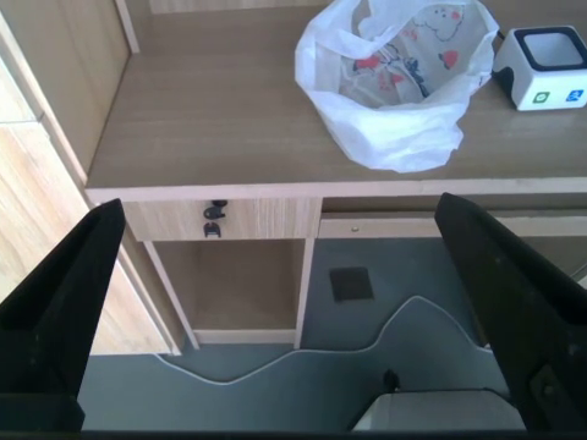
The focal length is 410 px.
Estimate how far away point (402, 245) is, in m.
1.253
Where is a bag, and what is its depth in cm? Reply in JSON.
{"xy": [394, 55], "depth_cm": 64.7}
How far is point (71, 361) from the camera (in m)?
0.095
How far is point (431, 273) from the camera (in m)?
1.184
